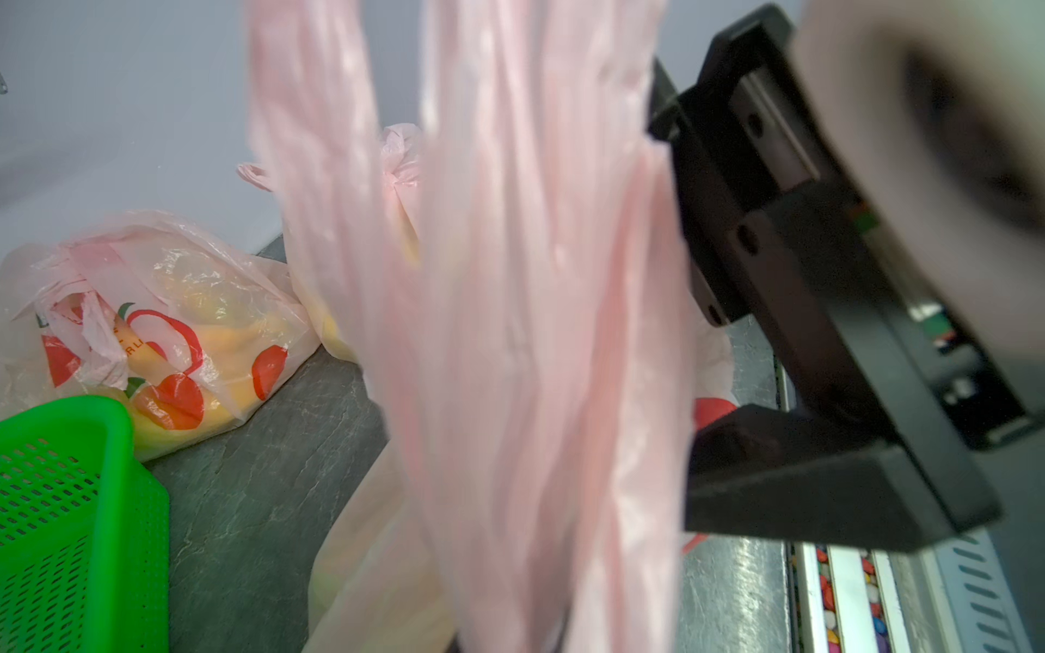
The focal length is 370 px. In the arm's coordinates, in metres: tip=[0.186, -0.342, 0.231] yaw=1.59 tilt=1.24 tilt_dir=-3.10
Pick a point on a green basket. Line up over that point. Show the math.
Green basket: pixel (99, 549)
Spot straight below the gripper: (551, 637)
Offset right in the picture ≈ -0.255 m
Offset up in the picture ≈ 0.030 m
Picture right, in the arm's axes = (cos(yaw), sin(yaw)) = (cos(1.59), sin(1.59)) = (-0.019, 1.000)
Picture up, in the arm's axes = (-sin(yaw), cos(yaw)) = (-1.000, -0.019)
Move = offset right × picture right + offset up × picture up = -0.255 × (-0.019, 1.000) + 0.030 × (-1.000, -0.019) = (-0.025, -0.256) m
Target = tip + move = (0.186, -0.342) + (-0.025, -0.256) = (0.161, -0.598) m
Length of the move = √((-0.025)² + (-0.256)²) = 0.257 m
Lined up already (within 0.02 m)? 0.257 ≥ 0.02, so no
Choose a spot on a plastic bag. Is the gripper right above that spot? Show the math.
Plastic bag: pixel (143, 316)
Spot straight below the gripper: (551, 637)
Offset right in the picture ≈ -0.330 m
Offset up in the picture ≈ 0.189 m
Picture right, in the arm's axes = (cos(yaw), sin(yaw)) = (cos(1.59), sin(1.59)) = (-0.019, 1.000)
Picture up, in the arm's axes = (-sin(yaw), cos(yaw)) = (-1.000, -0.019)
Move = offset right × picture right + offset up × picture up = -0.330 × (-0.019, 1.000) + 0.189 × (-1.000, -0.019) = (-0.183, -0.334) m
Target = tip + move = (0.186, -0.342) + (-0.183, -0.334) = (0.003, -0.676) m
Length of the move = √((-0.183)² + (-0.334)²) = 0.381 m
Lined up (within 0.02 m)? 0.381 ≥ 0.02, so no
